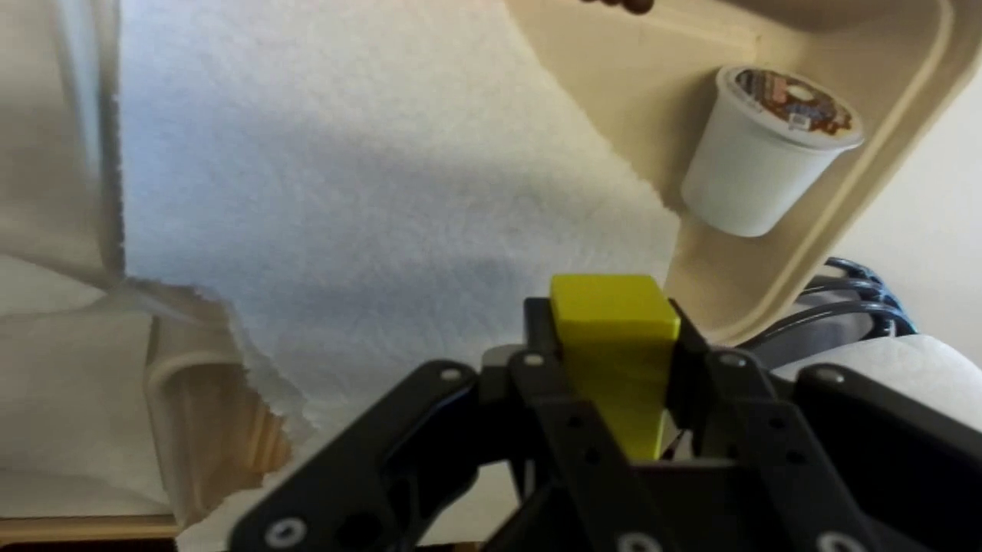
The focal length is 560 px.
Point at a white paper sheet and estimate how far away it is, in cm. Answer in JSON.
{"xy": [383, 169], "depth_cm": 17.6}
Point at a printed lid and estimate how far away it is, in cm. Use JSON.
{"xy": [794, 103], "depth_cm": 18.0}
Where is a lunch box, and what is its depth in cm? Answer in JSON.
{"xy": [713, 287], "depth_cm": 24.1}
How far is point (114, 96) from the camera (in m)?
0.134
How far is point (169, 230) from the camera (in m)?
0.158
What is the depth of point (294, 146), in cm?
16.4
